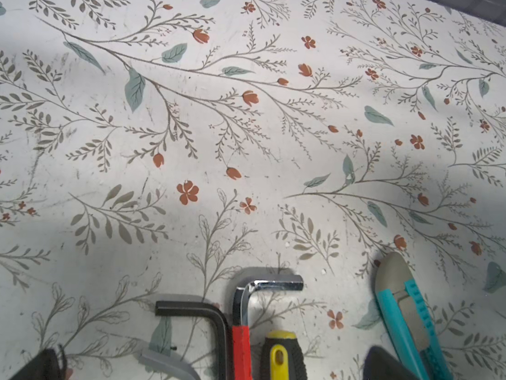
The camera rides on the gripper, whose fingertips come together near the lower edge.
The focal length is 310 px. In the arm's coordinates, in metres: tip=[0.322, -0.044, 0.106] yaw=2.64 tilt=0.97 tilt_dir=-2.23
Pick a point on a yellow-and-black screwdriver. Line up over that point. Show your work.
Yellow-and-black screwdriver: pixel (282, 365)
Where the gripper would land: (173, 367)
Error right in the picture ≈ 0.057 m
Error up in the picture ≈ 0.000 m
Picture right, in the arm's axes = (cos(yaw), sin(yaw)) = (cos(2.64), sin(2.64)) = (-0.877, 0.481)
Picture up, in the arm's axes = (-sin(yaw), cos(yaw)) = (-0.481, -0.877)
Move = error right × picture right + error up × picture up = 0.057 × (-0.877, 0.481) + 0.000 × (-0.481, -0.877) = (-0.050, 0.027) m
New position = tip + move = (0.322, -0.044) + (-0.050, 0.027) = (0.272, -0.017) m
Distance to move = √((-0.050)² + 0.027²) = 0.057 m
Lined up before moving (within 0.02 m)? 0.057 ≥ 0.02, so no
